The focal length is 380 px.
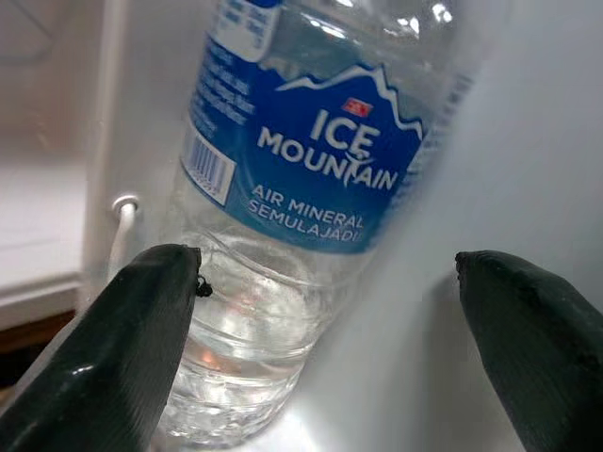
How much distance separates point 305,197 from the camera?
2.96 inches

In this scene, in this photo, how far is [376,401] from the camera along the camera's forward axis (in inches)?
4.83

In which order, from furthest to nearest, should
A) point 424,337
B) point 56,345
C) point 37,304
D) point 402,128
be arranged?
point 37,304 → point 424,337 → point 402,128 → point 56,345

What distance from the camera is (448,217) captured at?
99 mm

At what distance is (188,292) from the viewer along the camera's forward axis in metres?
0.085

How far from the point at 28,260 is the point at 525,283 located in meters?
0.271

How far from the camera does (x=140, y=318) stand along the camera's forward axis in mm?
64

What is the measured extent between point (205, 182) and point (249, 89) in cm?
2.3

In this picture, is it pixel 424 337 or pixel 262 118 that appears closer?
pixel 262 118

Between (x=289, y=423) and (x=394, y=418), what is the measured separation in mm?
39

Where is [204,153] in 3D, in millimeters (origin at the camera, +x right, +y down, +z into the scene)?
(-21, -14, 80)

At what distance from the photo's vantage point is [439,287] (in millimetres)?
105

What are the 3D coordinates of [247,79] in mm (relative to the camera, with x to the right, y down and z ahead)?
(-11, -27, 72)

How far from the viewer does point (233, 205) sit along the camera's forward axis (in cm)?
8.1

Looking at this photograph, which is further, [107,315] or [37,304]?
[37,304]

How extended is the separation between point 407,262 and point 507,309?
33 mm

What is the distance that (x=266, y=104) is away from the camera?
7.0 centimetres

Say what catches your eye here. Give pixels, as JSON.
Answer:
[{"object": "water bottle", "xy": [310, 187]}]
